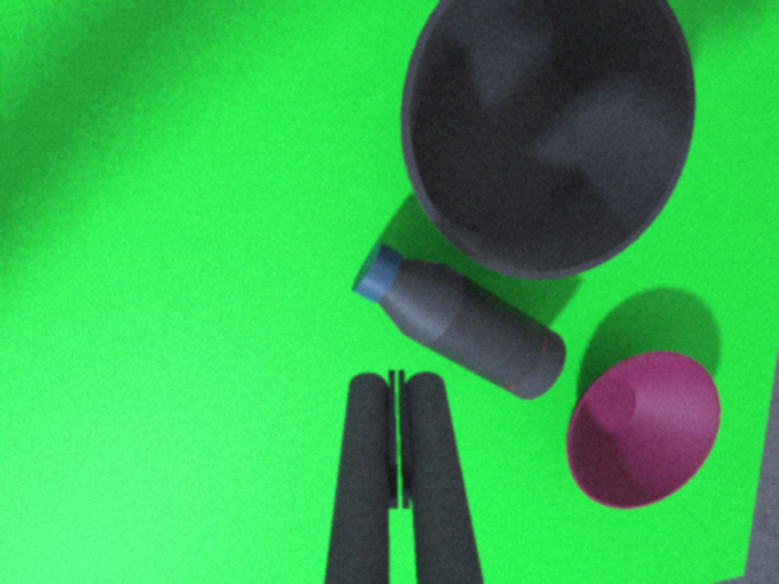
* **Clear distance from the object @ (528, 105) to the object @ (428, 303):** 1.3 centimetres
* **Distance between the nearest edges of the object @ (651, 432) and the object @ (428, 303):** 2.9 centimetres
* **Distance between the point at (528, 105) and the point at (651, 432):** 23.0 centimetres
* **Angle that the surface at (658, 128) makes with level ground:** 78°
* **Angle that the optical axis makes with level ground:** 75°
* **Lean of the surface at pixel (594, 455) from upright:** 46°
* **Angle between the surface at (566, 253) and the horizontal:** 78°
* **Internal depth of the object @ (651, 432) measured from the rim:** 3.3 centimetres
